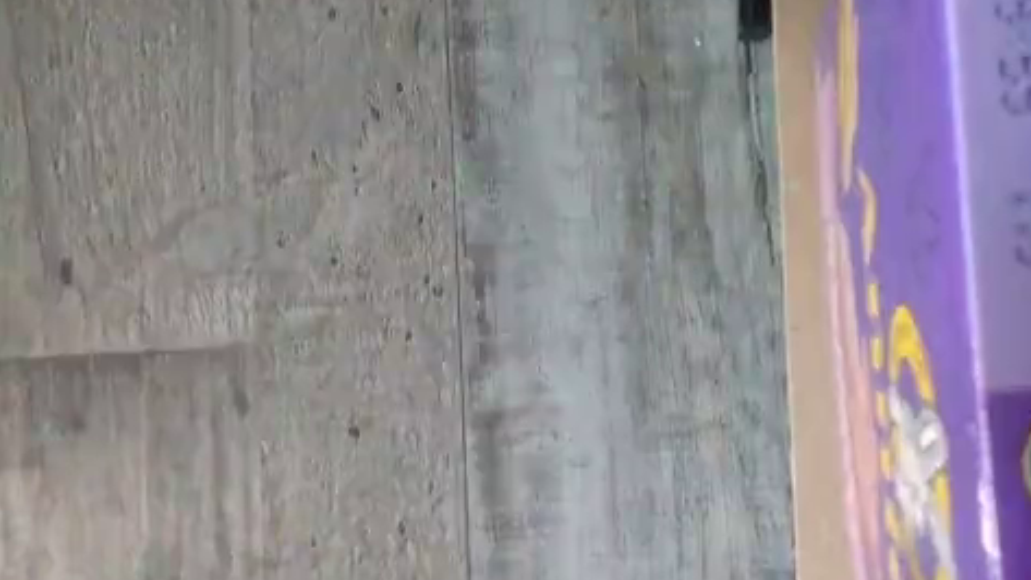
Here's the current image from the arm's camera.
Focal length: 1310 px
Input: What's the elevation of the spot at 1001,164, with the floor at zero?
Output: 27.4 cm
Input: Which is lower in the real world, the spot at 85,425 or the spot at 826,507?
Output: the spot at 85,425
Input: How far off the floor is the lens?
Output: 38.1 cm
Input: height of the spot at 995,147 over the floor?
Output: 27.4 cm
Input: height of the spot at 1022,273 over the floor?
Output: 27.4 cm
